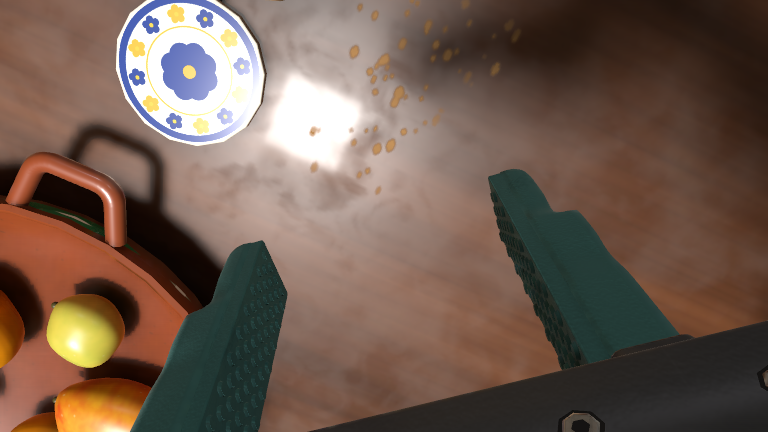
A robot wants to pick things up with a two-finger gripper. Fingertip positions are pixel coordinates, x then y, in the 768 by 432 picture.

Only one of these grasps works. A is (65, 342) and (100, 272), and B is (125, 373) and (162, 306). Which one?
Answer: A

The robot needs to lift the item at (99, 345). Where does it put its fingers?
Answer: [[37, 290], [159, 332]]

